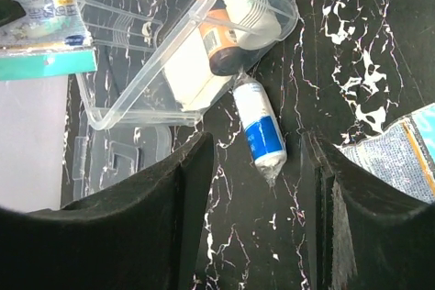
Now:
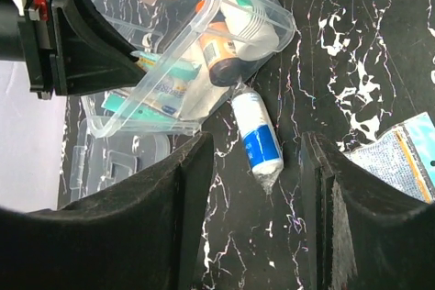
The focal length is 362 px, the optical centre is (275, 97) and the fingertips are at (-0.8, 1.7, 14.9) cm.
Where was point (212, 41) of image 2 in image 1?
[212, 30]
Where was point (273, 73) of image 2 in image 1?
[276, 63]
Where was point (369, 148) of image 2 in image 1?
[375, 140]
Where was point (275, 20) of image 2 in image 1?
[277, 8]
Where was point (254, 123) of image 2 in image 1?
[256, 114]
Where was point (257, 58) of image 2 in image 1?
[259, 47]
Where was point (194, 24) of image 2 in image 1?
[192, 12]
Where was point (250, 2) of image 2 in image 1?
out of view
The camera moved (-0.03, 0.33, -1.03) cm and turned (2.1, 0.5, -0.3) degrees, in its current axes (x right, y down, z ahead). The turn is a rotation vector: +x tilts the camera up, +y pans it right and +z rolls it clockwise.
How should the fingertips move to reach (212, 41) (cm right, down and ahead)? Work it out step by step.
In image 1: (212, 30)
Lens distortion: small
With the camera's turn undone = (212, 30) rotated by (-2.1, -0.5, 0.3) degrees = (209, 43)
Shift in x = 209 − 212 = -3 px, too small to triangulate
Estimated depth ≈ 32.4 cm
Right of the camera = (x − centre x) × depth / focal length = (212 − 275) × 32.4 / 362 = -5.6 cm
Down from the camera = (y − centre y) × depth / focal length = (41 − 97) × 32.4 / 362 = -5.0 cm
Offset = (right, down, depth) − fingertips = (-5.6, -5.0, 32.4) − (-0.8, 1.7, 14.9) = (-4.8, -6.7, 17.5) cm
Between the fingers? no
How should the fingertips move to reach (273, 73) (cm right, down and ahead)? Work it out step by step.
In image 1: (276, 63)
Lens distortion: small
With the camera's turn undone = (276, 63) rotated by (-2.1, -0.5, 0.3) degrees = (273, 76)
Shift in y = 76 − 73 = 3 px, too small to triangulate
Estimated depth ≈ 38.9 cm
Right of the camera = (x − centre x) × depth / focal length = (273 − 275) × 38.9 / 362 = -0.2 cm
Down from the camera = (y − centre y) × depth / focal length = (73 − 97) × 38.9 / 362 = -2.6 cm
Offset = (right, down, depth) − fingertips = (-0.2, -2.6, 38.9) − (-0.8, 1.7, 14.9) = (0.6, -4.3, 24.0) cm
Between the fingers? no
